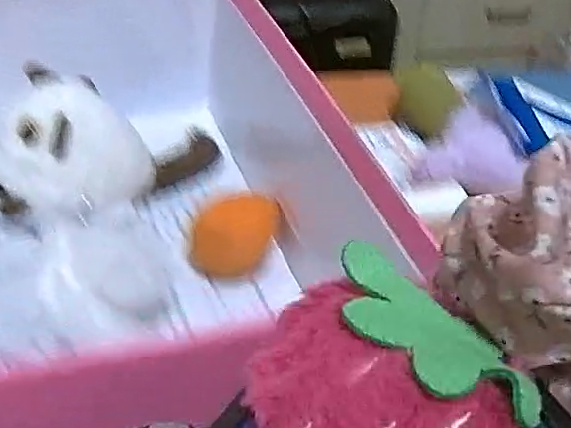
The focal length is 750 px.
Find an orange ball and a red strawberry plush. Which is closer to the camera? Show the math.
Orange ball: pixel (232, 233), depth ≈ 34.1 cm
Red strawberry plush: pixel (392, 422), depth ≈ 12.5 cm
Comparison: 12.5 < 34.1
Answer: red strawberry plush
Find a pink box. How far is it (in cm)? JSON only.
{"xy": [171, 37], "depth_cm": 42.4}
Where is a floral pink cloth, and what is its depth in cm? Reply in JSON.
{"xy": [525, 265], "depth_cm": 13.3}
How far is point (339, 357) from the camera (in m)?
0.13
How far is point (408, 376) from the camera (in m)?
0.13
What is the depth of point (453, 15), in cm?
132.5
